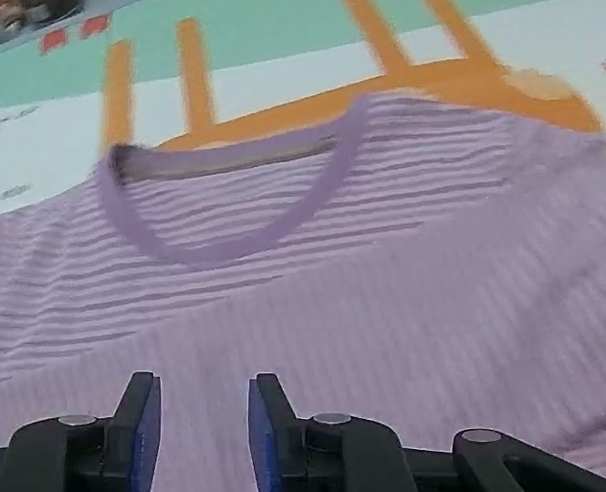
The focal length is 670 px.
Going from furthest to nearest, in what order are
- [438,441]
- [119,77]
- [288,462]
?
1. [119,77]
2. [438,441]
3. [288,462]

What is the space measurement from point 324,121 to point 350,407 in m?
0.230

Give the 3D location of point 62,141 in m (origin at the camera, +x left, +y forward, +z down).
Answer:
(0.198, 0.533, -0.086)

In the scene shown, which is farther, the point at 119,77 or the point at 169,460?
the point at 119,77

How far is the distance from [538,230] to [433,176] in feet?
0.257

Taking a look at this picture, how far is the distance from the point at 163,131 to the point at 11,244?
5.75 inches

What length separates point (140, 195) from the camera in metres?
0.443

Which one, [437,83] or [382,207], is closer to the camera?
[382,207]

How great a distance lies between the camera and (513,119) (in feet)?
1.317

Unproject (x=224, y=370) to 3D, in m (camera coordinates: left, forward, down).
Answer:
(0.040, 0.343, 0.064)

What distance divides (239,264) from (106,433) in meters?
0.296

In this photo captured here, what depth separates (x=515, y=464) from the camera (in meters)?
0.082

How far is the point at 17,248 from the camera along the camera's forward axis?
16.99 inches

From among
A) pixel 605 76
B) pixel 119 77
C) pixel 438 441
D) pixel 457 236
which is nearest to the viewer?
pixel 438 441

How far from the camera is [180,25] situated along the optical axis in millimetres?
609

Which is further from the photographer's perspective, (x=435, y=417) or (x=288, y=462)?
(x=435, y=417)

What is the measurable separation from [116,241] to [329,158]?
0.143 metres

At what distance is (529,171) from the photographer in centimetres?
37.2

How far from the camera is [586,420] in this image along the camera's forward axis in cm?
27.7

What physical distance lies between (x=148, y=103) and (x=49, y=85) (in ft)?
0.429

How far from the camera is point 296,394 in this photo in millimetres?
325

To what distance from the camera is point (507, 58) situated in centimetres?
48.0

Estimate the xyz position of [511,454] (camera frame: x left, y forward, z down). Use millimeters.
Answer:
(-28, 84, 27)
